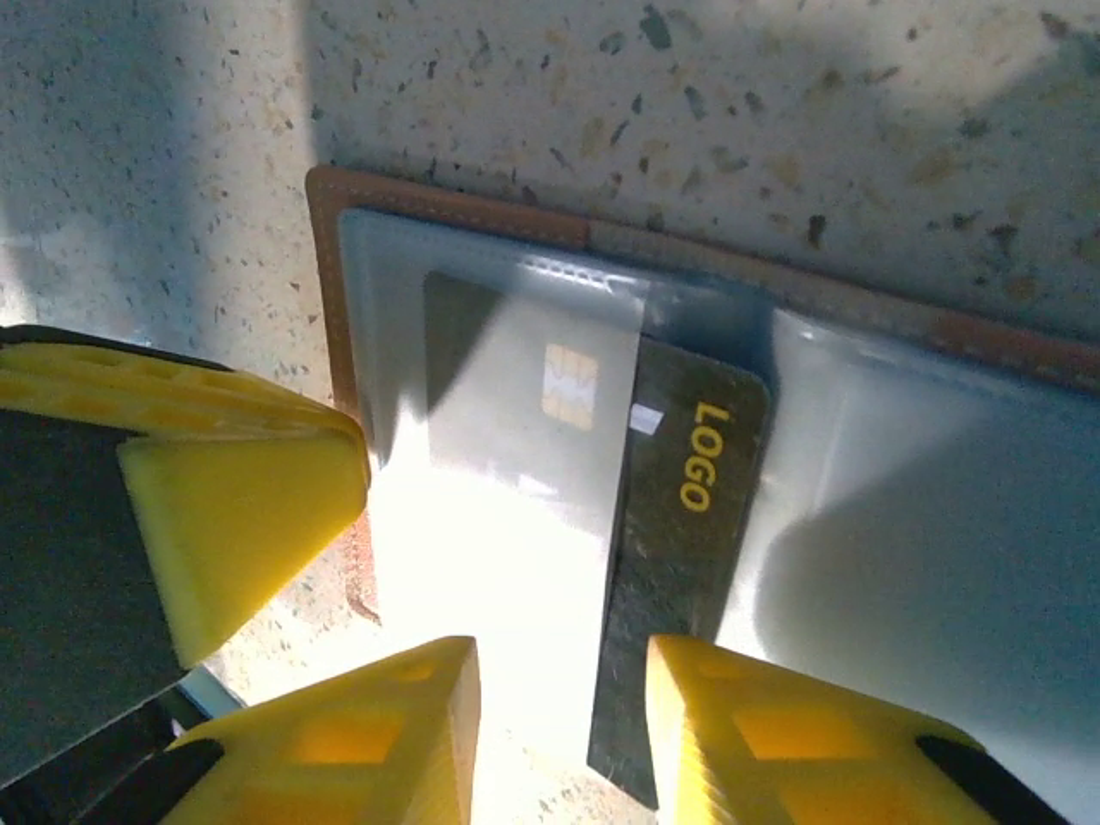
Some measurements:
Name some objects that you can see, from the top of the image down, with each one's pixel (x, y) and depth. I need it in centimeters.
black card: [695, 437]; 8.4 cm
black card: [85, 633]; 9.0 cm

